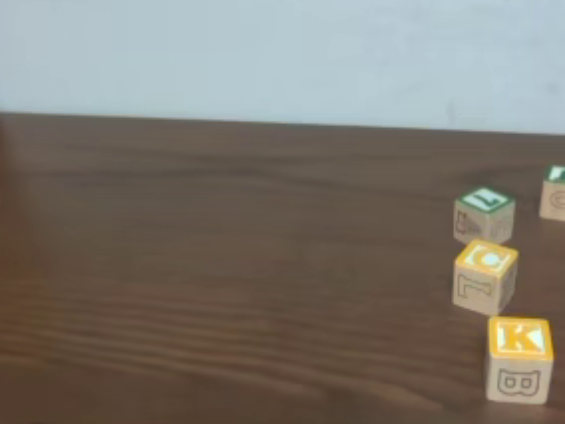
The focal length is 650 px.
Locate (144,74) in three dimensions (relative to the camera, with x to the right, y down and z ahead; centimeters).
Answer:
(-13.5, -13.7, 68.0)

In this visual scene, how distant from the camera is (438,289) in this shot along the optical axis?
1.287 feet

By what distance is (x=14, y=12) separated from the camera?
690mm

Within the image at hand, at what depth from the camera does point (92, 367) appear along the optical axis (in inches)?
14.42

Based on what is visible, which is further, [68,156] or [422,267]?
[68,156]

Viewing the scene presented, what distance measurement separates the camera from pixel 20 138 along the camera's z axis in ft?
2.246

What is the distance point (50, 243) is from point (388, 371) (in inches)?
10.90

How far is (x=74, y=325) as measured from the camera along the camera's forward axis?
0.403 metres

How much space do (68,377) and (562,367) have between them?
0.264 m

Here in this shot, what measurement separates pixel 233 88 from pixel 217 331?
1.105 feet

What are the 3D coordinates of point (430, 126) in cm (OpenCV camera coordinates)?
(14.4, -8.3, 61.5)

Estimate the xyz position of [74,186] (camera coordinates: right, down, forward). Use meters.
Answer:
(-0.172, -0.021, 0.574)

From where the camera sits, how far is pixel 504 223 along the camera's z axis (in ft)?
1.386

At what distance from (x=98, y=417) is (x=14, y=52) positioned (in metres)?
0.496

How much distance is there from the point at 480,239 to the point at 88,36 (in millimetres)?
455

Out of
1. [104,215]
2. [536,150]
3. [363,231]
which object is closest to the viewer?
[363,231]

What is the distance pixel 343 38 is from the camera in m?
0.600

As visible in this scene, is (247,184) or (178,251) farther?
(247,184)

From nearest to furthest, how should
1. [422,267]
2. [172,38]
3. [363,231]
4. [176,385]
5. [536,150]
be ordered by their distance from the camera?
[176,385] → [422,267] → [363,231] → [536,150] → [172,38]

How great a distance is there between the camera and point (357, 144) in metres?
0.598

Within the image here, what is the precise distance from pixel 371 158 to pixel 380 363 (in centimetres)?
26.3

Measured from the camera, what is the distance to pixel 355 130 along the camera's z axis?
62.8cm

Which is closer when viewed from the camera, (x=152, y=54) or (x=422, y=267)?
(x=422, y=267)
